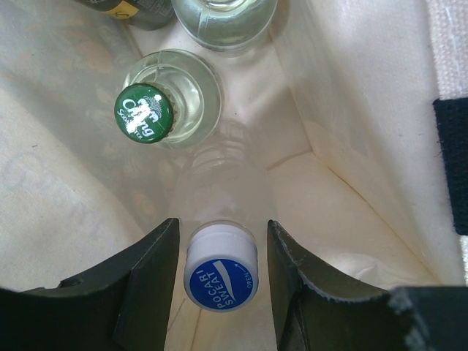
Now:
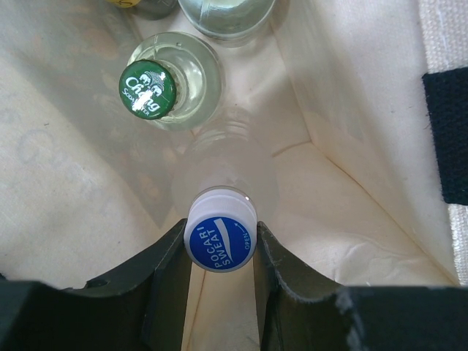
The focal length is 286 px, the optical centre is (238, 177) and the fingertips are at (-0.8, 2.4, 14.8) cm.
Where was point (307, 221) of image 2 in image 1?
[310, 240]
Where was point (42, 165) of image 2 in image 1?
[29, 191]
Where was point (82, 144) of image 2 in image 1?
[72, 164]
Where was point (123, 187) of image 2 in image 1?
[116, 206]
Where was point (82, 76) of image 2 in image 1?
[75, 91]
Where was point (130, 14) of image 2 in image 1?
[126, 25]
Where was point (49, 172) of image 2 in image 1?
[36, 198]
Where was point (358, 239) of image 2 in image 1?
[364, 261]
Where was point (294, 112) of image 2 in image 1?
[294, 121]
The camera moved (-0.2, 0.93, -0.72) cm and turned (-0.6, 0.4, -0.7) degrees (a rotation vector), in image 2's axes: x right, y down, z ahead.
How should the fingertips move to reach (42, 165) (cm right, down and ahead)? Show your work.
Same point in image 1: (29, 191)
Lens distortion: small
Without the rotation = (29, 191) rotated by (0.6, -0.4, 0.7) degrees = (26, 185)
Disparity in y = 185 − 165 = 20 px
Pixels from centre = 185 − 177 = 8 px
Depth = (focal length × move down − pixels from centre × move ahead) / disparity = (286 × 0.93 − 8 × (-0.72)) / 20 = (265.98 − (-5.76)) / 20 = 271.74 / 20 = 13.6 cm
Right of the camera ≈ -9.5 cm
Down from the camera ≈ -0.6 cm
Offset = (right, down, depth) − fingertips = (-9.5, -0.6, 13.6) − (-0.8, 2.4, 14.8) = (-8.7, -3.0, -1.2) cm
Between the fingers? no
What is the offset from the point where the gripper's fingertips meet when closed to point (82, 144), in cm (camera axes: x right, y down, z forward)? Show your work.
Same point in image 1: (72, 164)
Lens distortion: small
Without the rotation = (72, 164) rotated by (0.6, -0.4, 0.7) degrees = (69, 159)
Disparity in y = 159 − 144 = 15 px
Pixels from centre = 159 − 177 = -18 px
Depth = (focal length × move down − pixels from centre × move ahead) / disparity = (286 × 0.93 − (-18) × (-0.72)) / 15 = (265.98 − 12.96) / 15 = 253.02 / 15 = 16.9 cm
Right of the camera = (x − centre x) × depth / focal length = (82 − 238) × 16.9 / 286 = -9.2 cm
Down from the camera = (y − centre y) × depth / focal length = (144 − 177) × 16.9 / 286 = -1.9 cm
Offset = (right, down, depth) − fingertips = (-9.2, -1.9, 16.9) − (-0.8, 2.4, 14.8) = (-8.4, -4.3, 2.1) cm
Between the fingers? no
